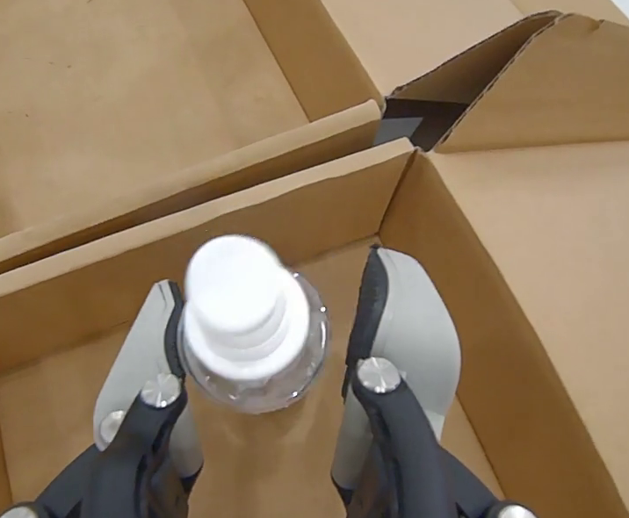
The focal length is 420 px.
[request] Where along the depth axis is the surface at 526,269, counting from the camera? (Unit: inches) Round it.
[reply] 6 inches
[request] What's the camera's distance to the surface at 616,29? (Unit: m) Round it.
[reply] 0.16 meters
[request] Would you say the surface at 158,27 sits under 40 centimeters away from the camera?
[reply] yes
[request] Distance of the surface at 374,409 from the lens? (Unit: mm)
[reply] 82 millimeters
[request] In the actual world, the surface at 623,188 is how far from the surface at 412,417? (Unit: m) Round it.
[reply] 0.19 meters
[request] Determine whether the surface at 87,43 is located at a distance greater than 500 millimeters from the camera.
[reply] no
